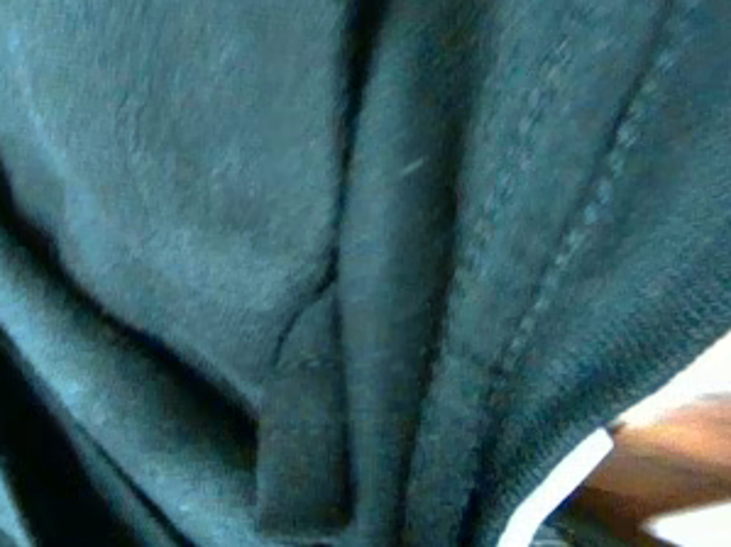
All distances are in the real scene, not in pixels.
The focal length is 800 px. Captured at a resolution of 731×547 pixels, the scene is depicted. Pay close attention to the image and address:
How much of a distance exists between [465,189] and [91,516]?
85 mm

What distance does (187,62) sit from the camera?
0.308ft

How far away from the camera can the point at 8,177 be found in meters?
0.12

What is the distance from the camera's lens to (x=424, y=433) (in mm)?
97

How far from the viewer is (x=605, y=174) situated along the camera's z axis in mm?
83

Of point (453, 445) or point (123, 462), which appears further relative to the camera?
point (123, 462)

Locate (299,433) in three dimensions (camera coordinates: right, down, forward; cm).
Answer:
(-0.9, 2.0, 10.2)

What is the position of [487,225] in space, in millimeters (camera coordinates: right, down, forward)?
(12, -5, 88)

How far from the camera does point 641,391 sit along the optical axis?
0.09 meters

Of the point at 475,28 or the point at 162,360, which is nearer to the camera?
the point at 475,28

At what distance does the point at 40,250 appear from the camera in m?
0.12

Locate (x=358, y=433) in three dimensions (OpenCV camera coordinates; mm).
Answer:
(-1, 19, 99)

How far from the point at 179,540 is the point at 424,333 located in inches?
2.17

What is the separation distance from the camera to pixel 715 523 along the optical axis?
88mm

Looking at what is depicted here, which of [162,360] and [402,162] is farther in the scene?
[162,360]

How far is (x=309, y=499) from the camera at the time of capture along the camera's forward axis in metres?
0.10

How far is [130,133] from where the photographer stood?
100 millimetres

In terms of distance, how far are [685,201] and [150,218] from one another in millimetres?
63

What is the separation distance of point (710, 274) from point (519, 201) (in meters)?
0.02
